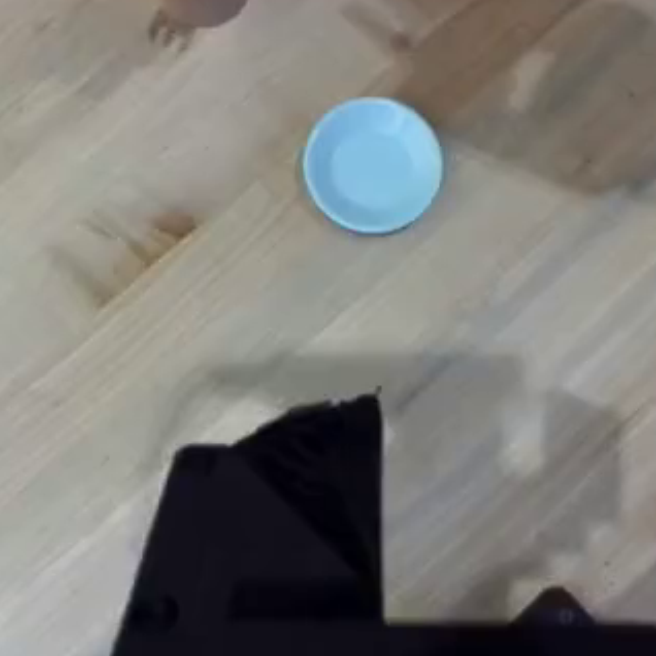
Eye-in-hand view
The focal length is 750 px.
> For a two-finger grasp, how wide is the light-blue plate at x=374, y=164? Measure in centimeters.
8.1 cm.
